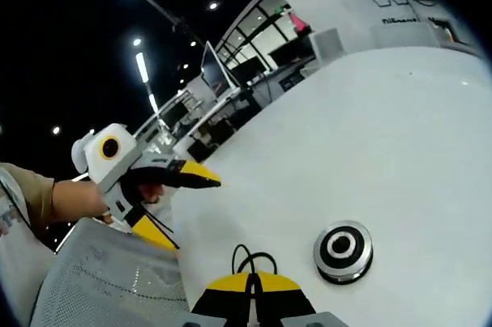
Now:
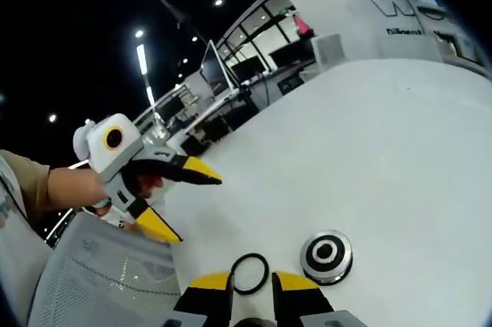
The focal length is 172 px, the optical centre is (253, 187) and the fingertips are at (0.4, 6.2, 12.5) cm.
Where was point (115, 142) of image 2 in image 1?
[111, 152]
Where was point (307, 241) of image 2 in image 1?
[320, 235]
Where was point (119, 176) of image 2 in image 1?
[118, 186]
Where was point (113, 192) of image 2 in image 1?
[112, 201]
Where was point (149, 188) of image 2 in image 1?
[151, 196]
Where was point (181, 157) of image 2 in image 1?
[178, 162]
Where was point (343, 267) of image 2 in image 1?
[363, 262]
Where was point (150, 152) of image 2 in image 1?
[148, 160]
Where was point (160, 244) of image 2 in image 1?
[164, 251]
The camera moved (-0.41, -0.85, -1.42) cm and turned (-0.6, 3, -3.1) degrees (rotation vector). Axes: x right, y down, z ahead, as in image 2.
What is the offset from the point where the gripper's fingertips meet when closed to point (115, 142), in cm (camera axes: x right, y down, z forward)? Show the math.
In image 1: (111, 152)
Lens distortion: too large to triangulate
Depth by eye ≈ 15.0 cm
Right of the camera ≈ -16.3 cm
Down from the camera ≈ -5.4 cm
Offset = (right, down, depth) − fingertips = (-16.3, -5.4, 15.0) − (0.4, 6.2, 12.5) = (-16.7, -11.6, 2.5) cm
Between the fingers? no
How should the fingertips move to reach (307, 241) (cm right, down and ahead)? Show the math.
In image 1: (320, 235)
Lens distortion: small
Without the rotation = (320, 235) rotated by (0.6, -3, 3.1) degrees = (307, 235)
Shift in y = 235 − 241 = -6 px, too small to triangulate
Depth by eye ≈ 13.3 cm
Right of the camera ≈ 4.5 cm
Down from the camera ≈ 4.5 cm
Offset = (right, down, depth) − fingertips = (4.5, 4.5, 13.3) − (0.4, 6.2, 12.5) = (4.1, -1.7, 0.8) cm
Between the fingers? maybe
